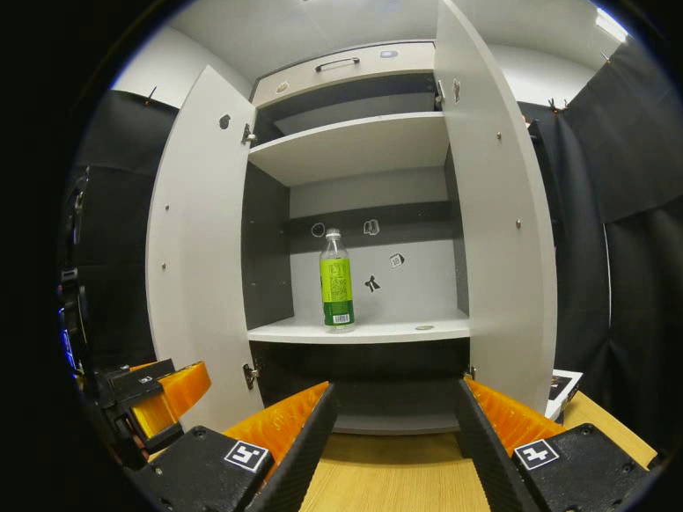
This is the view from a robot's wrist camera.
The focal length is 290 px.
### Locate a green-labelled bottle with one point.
x=337, y=281

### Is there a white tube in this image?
No.

